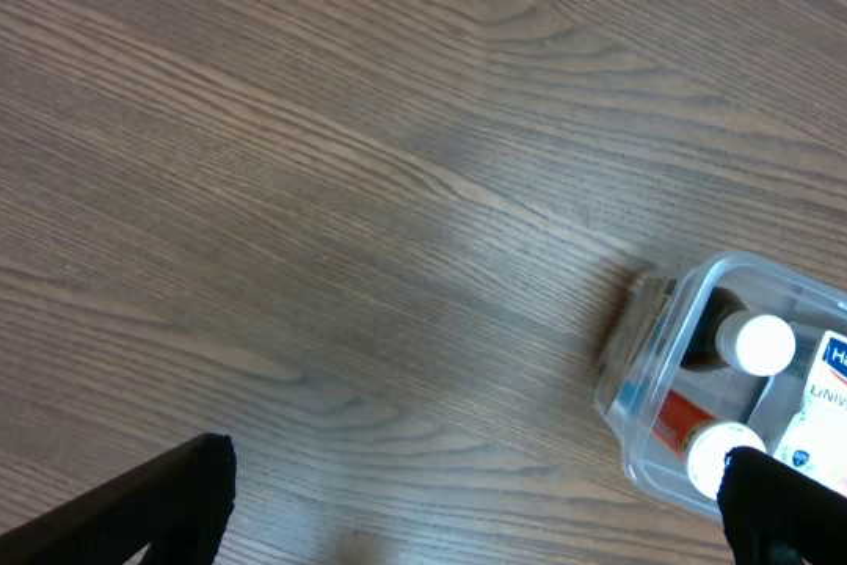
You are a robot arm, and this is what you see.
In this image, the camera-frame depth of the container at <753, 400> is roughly 37 cm.
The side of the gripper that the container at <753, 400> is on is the right.
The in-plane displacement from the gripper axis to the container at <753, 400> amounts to 20 cm to the right and 16 cm down.
